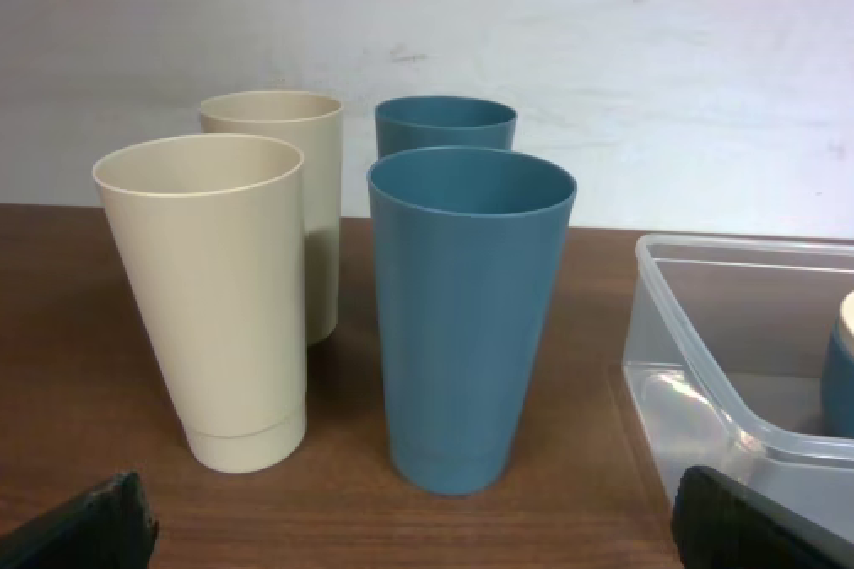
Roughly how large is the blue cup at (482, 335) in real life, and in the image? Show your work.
Physical span ≈ 17.6 cm
Endpoints: (469, 148), (493, 480)
Span in pixels = √((493 − 469)² + (480 − 148)²) = 333 px
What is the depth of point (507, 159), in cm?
27.0
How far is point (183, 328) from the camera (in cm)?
24.8
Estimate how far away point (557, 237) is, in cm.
21.9
